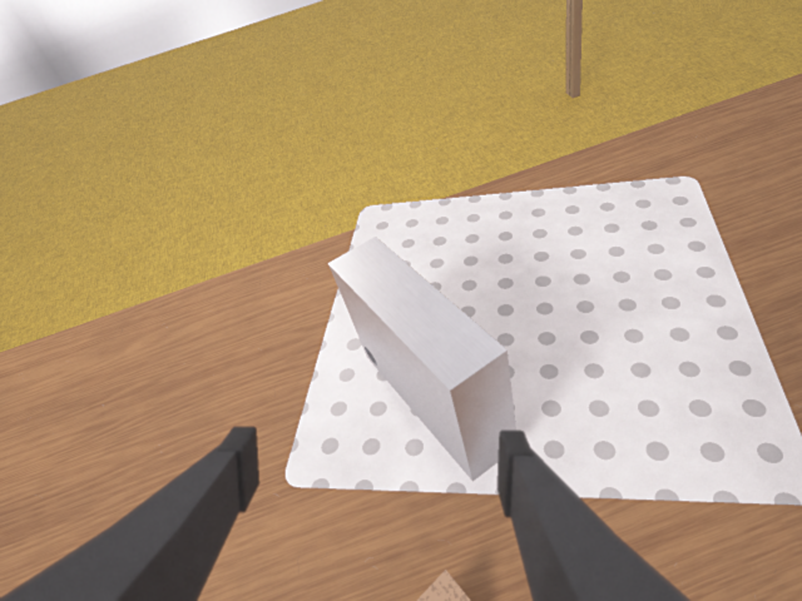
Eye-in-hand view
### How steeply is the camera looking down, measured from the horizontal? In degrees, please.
45

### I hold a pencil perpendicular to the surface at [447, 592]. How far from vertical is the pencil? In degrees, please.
40

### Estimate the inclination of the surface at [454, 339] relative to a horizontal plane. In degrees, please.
0

